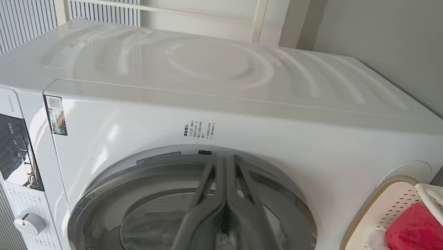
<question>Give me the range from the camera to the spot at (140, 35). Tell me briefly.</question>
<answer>Estimated at 0.648 meters.</answer>
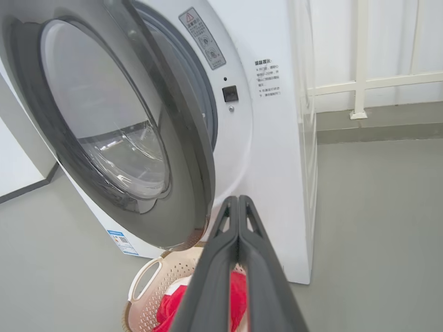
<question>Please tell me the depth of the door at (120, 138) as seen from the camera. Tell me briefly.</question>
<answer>0.491 meters.</answer>
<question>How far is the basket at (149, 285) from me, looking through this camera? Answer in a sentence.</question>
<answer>It's about 0.488 meters away.</answer>
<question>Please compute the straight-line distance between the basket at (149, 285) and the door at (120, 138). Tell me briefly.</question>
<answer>Around 0.323 meters.</answer>
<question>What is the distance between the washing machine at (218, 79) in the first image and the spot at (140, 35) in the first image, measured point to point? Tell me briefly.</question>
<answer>Estimated: 0.284 meters.</answer>
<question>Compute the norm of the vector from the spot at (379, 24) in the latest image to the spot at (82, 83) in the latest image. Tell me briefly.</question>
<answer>Just about 1.075 meters.</answer>
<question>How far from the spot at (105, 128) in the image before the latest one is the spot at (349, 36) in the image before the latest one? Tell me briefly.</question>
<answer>About 0.799 meters.</answer>
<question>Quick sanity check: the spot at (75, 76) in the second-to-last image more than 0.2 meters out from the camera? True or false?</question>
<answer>True</answer>
